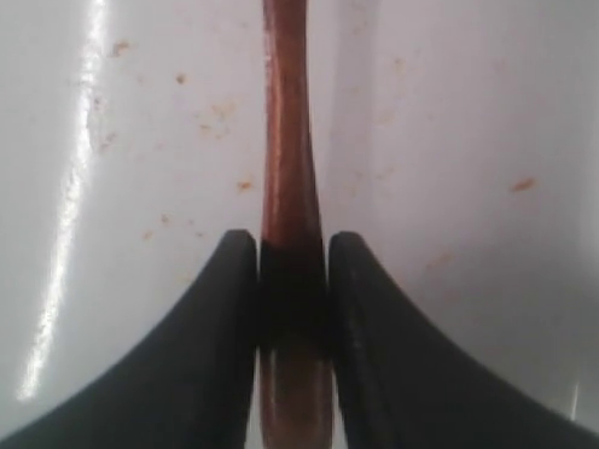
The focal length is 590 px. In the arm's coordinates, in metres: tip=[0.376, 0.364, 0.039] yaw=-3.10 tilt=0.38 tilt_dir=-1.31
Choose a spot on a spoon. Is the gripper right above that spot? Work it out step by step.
Spoon: pixel (288, 99)
Where the gripper would land: (285, 303)
Gap right in the image ≈ 0.001 m
Gap up in the image ≈ 0.039 m
Image right, in the arm's axes = (cos(yaw), sin(yaw)) = (cos(-3.10), sin(-3.10)) = (-0.999, -0.042)
Image up, in the arm's axes = (-sin(yaw), cos(yaw)) = (0.042, -0.999)
Move = gap right · image right + gap up · image up = 0.001 · (-0.999, -0.042) + 0.039 · (0.042, -0.999) = (0.001, -0.039) m
Target = tip + move = (0.376, 0.364) + (0.001, -0.039) = (0.377, 0.325) m
Distance to move = √(0.001² + (-0.039)²) = 0.039 m
Lined up (within 0.02 m)? 0.039 ≥ 0.02, so no
